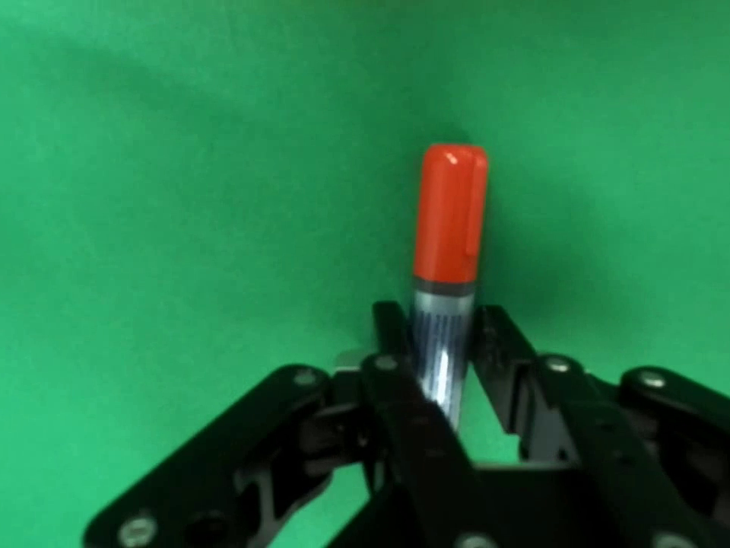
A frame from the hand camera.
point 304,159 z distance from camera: 6.1 inches
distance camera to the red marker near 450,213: 5.8 inches
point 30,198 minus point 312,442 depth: 1.4 inches
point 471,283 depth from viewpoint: 6.2 inches
